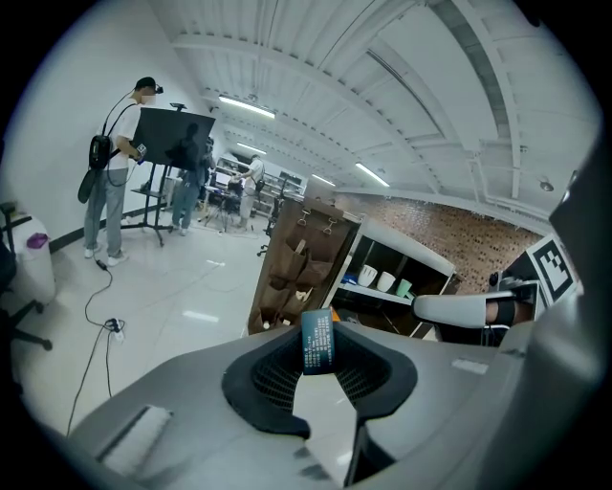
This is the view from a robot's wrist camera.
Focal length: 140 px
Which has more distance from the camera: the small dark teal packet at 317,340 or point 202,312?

Point 202,312 is deeper.

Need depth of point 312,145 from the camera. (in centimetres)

I'd estimate 342.1 centimetres.

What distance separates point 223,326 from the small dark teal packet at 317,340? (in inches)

It's about 45.0 inches.

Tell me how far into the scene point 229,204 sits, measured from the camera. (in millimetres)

About 3031 millimetres from the camera.

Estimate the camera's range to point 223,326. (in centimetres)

Roughly 88.5 centimetres.

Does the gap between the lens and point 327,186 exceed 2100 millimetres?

Yes.

